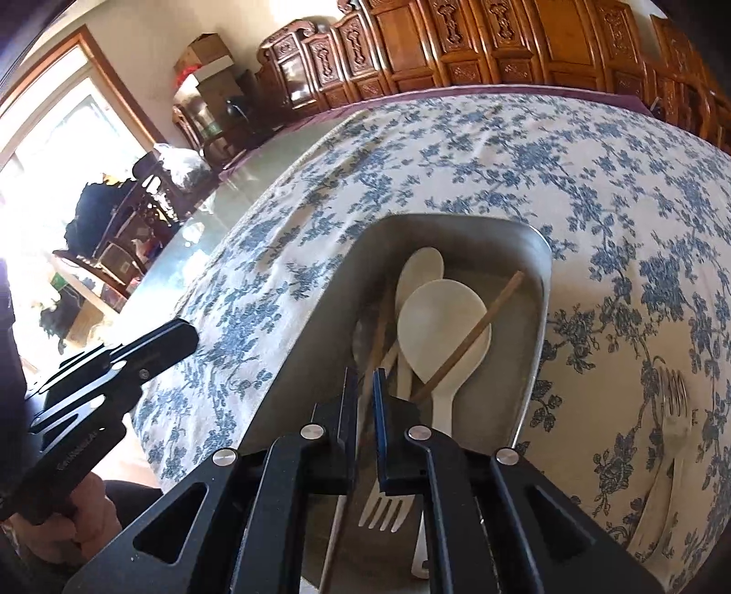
Give me the range from the camera to the surface at x=378, y=405. Tell me briefly.
Answer:
Maybe 9.4 cm.
Give me the range from the camera to the surface at x=342, y=336. Tell me briefly.
Answer:
Maybe 18.3 cm.
Give me the range from the camera to the white fork located at x=385, y=511. Tell me briefly.
Answer:
Maybe 12.8 cm.
Give me the range from the camera to the surface at x=326, y=353. Tell me briefly.
Answer:
Maybe 17.3 cm.
